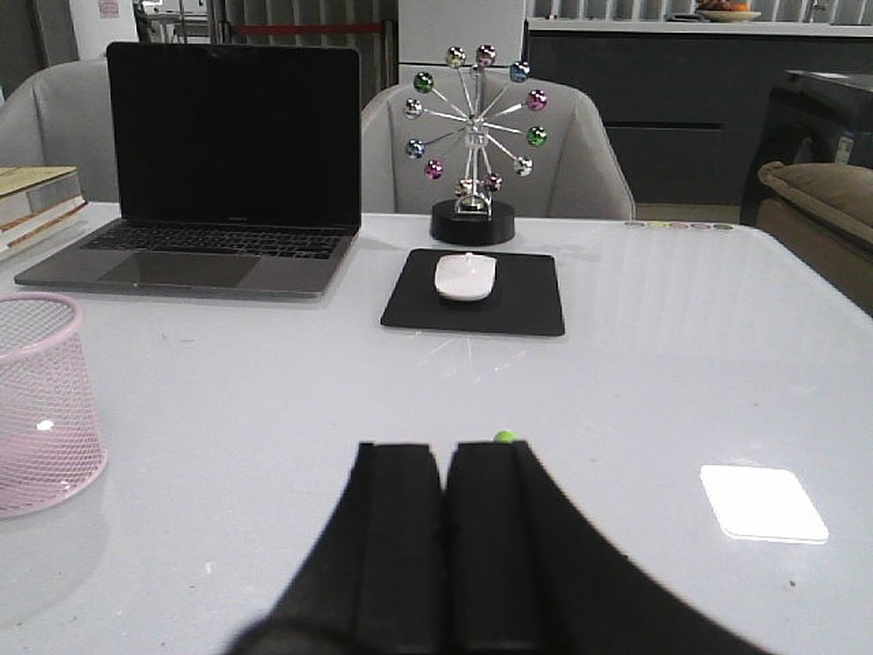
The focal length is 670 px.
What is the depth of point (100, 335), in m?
0.573
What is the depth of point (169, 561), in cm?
34.5
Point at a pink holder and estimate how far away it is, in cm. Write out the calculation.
Position in the image: (41, 401)
Endpoints: (53, 296), (53, 505)
Span in pixels = 505 − 296 = 209 px
Actual span ≈ 12.0 cm
Depth = focal length × actual span / span in pixels = 670 × 12.0 / 209 = 38.5 cm
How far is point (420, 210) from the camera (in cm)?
105.5
